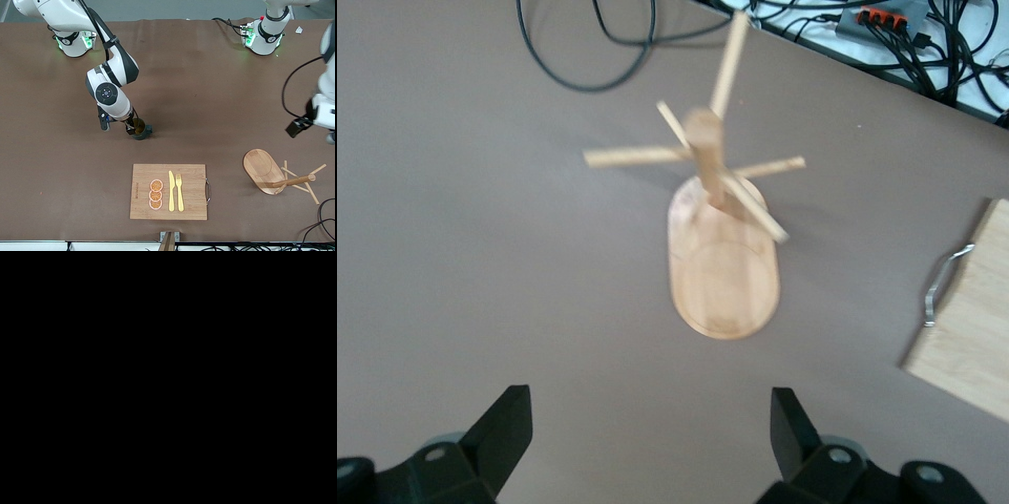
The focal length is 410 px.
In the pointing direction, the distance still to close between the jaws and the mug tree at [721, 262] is thirty-seven centimetres.
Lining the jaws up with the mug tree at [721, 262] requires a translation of seven centimetres to the right and two centimetres up.
